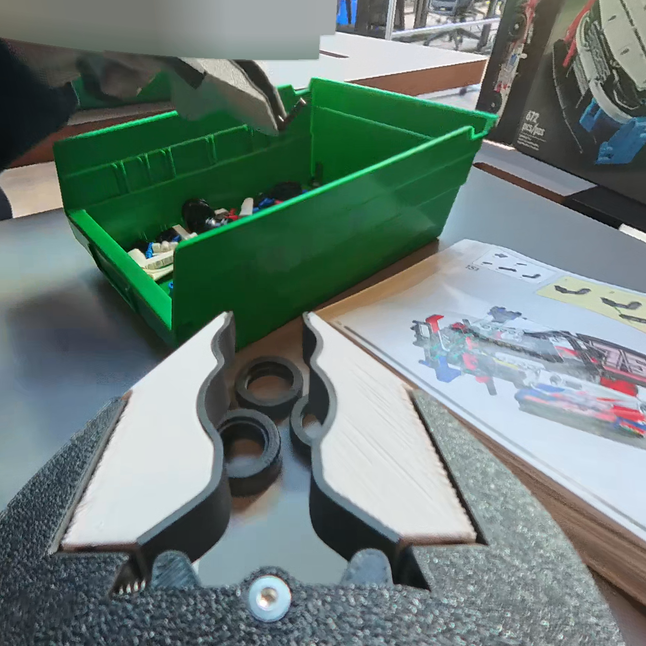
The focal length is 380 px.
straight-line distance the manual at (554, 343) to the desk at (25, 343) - 0.367 m
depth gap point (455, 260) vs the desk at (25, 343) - 0.094 m
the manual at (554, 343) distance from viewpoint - 0.252 m
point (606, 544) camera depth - 0.168 m
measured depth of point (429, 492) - 0.072 m
